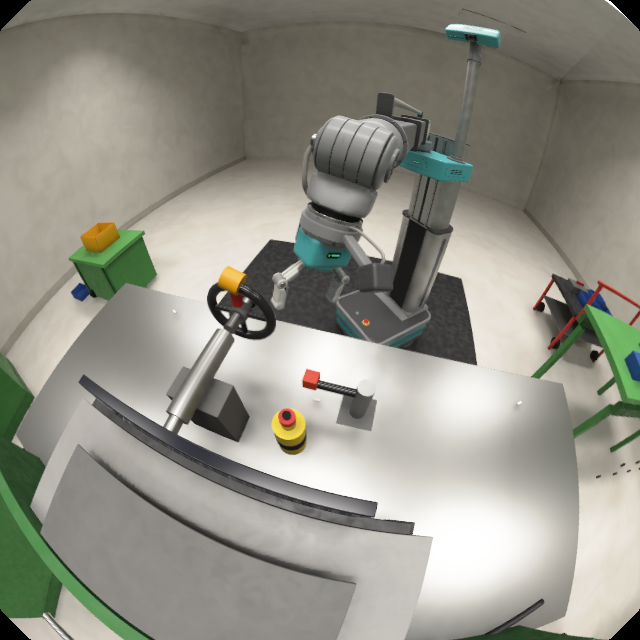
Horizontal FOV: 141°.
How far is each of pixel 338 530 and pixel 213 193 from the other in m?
5.031

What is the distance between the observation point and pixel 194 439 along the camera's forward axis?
584 millimetres

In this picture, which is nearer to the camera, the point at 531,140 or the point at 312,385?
the point at 312,385

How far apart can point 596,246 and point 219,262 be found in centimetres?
558.5

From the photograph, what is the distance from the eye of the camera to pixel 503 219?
4108mm

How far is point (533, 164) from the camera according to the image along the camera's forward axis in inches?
154.87

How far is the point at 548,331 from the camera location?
2043mm

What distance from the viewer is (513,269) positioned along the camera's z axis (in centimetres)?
279.5

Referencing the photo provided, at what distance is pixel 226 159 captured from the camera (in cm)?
526.7

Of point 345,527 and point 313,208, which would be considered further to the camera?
point 345,527

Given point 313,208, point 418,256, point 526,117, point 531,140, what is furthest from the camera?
point 531,140

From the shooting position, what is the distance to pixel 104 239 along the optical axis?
1.761 metres

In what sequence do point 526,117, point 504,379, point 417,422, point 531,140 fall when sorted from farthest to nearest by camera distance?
1. point 531,140
2. point 526,117
3. point 504,379
4. point 417,422

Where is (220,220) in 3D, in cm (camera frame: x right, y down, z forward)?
(-139.0, -139.0, 327.1)

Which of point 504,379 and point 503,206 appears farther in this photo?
point 503,206

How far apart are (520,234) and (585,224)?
54.87 inches

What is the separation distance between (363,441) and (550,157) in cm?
705.2

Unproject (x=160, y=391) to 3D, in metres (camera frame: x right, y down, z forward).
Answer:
(-0.486, 0.218, 0.669)

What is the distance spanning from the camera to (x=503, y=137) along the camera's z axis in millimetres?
3842

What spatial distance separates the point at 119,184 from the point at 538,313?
5996mm

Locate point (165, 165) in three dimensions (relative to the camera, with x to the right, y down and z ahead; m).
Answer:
(-2.831, -2.831, 3.586)

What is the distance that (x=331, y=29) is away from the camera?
10.189 feet

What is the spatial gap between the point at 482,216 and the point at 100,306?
604.0 cm
